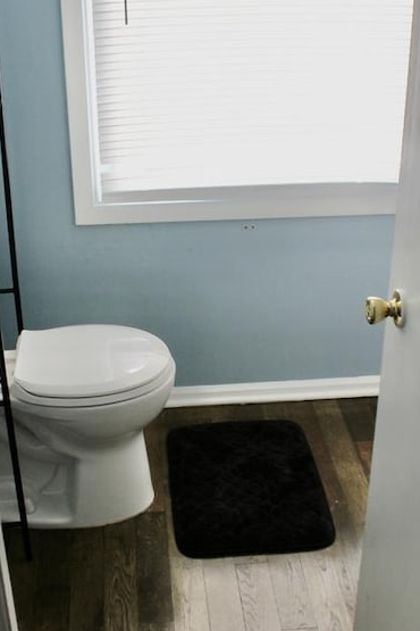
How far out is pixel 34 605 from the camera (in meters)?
2.07

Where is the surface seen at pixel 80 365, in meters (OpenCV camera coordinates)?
(-0.33, 0.13, 2.19)

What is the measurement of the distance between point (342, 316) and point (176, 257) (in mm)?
579

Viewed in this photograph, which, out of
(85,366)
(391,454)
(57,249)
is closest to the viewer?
(391,454)

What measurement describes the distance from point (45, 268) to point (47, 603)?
99 cm

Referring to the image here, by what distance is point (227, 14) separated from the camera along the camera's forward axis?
7.99 feet

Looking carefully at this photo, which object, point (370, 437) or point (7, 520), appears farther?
point (370, 437)

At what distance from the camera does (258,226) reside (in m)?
2.63

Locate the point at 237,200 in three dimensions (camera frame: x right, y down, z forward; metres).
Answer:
(0.08, -0.34, 2.59)

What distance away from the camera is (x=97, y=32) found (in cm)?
242

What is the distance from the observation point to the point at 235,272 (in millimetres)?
2673

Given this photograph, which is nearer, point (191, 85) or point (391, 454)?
point (391, 454)

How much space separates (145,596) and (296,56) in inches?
60.8

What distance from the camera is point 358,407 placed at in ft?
9.28

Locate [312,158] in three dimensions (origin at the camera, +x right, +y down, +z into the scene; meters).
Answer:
(0.31, -0.48, 2.64)

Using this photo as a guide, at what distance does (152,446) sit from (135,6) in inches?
50.7

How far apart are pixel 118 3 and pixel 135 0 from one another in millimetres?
48

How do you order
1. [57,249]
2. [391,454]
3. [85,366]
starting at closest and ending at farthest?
[391,454], [85,366], [57,249]

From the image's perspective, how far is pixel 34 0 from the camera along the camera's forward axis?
230cm

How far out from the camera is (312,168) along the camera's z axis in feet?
8.69

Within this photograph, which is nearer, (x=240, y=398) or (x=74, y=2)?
(x=74, y=2)

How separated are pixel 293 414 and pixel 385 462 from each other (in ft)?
3.78

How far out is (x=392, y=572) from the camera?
1.63 metres
